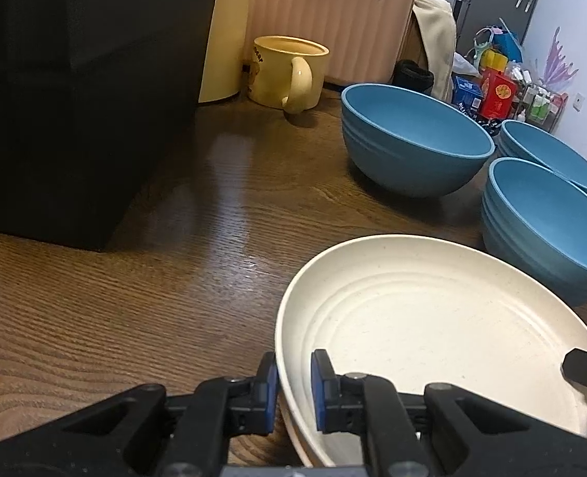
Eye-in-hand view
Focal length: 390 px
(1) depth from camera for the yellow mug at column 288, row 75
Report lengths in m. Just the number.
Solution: 0.442
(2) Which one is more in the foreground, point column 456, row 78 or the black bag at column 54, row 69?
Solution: black bag at column 54, row 69
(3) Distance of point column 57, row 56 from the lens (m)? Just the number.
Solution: 0.161
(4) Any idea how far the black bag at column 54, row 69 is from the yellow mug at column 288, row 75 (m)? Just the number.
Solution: 0.319
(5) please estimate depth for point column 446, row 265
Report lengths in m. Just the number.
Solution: 0.240
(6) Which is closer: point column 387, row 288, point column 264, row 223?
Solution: point column 387, row 288
